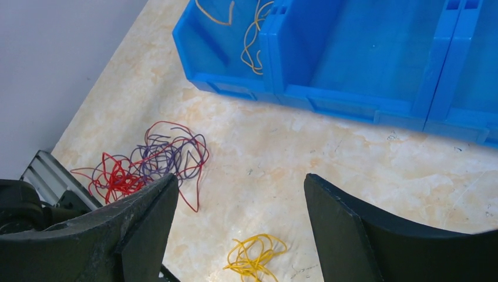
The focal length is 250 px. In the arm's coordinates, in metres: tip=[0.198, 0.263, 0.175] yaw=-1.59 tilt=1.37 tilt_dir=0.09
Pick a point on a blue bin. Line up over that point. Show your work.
Blue bin: at (462, 118)
Spot straight below the gripper: (310, 222)
Gap right in the image: about 0.146 m
Gap up in the image: about 0.062 m
Image right, in the arm's axes = (cos(yaw), sin(yaw)) = (cos(-1.59), sin(-1.59)) = (-0.019, -1.000)
Image up, in the arm's axes = (-sin(yaw), cos(yaw)) = (1.000, -0.019)
Move = gap right * image right + gap up * image up = 0.146 * (-0.019, -1.000) + 0.062 * (1.000, -0.019) = (0.059, -0.147) m
Target = tip + move = (0.198, 0.263) + (0.059, -0.147) = (0.257, 0.116) m
Distance to move = sqrt(0.059^2 + (-0.147)^2) = 0.158 m
Lined up before the move (within 0.02 m)? 0.158 >= 0.02, so no
